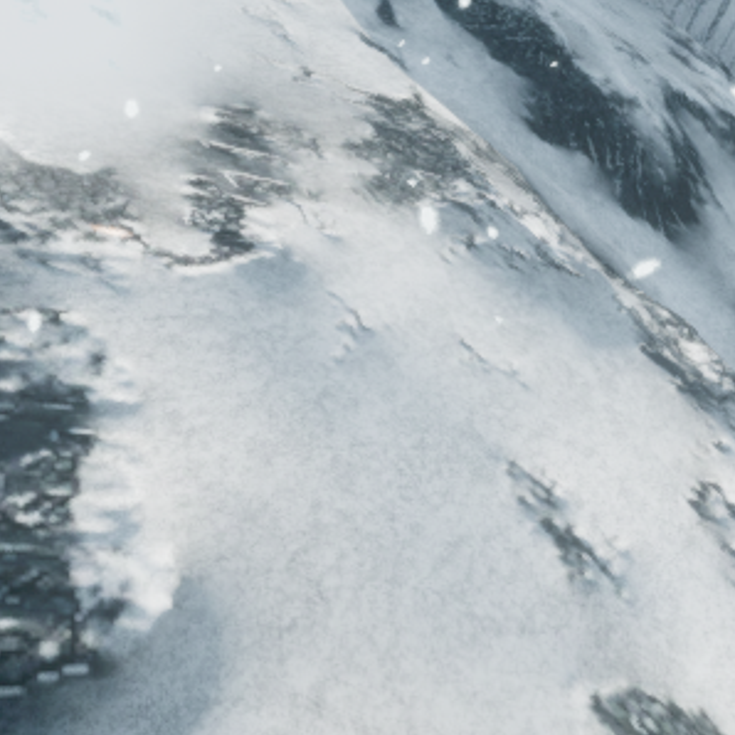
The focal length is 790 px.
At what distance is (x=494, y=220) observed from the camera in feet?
14.6

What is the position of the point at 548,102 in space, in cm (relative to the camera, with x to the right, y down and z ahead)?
(157, -238, 705)

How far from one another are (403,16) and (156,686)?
621cm

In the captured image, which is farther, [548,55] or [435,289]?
[548,55]

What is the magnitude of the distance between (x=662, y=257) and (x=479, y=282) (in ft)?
11.1

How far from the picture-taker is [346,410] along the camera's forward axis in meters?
2.96

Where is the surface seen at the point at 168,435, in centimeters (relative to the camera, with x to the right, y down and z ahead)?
(-64, 21, 248)

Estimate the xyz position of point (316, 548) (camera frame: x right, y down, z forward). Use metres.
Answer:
(-0.17, 0.54, 2.51)

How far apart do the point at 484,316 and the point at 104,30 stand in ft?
8.97

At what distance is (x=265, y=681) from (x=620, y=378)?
254cm

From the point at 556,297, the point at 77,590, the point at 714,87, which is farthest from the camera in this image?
the point at 714,87

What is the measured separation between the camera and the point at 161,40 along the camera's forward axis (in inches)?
178

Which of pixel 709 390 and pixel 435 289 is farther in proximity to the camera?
pixel 709 390

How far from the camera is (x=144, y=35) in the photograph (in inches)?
176

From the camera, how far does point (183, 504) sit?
235 cm

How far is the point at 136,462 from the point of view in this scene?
2361mm

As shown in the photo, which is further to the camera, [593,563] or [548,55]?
[548,55]

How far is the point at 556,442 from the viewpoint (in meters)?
3.48

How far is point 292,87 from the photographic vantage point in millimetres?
4852

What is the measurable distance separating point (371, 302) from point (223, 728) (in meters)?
1.89

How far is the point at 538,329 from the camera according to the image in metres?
3.99

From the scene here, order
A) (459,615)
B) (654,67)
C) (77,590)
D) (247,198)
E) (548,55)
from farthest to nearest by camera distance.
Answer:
(654,67), (548,55), (247,198), (459,615), (77,590)

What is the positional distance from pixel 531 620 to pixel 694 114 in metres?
8.40
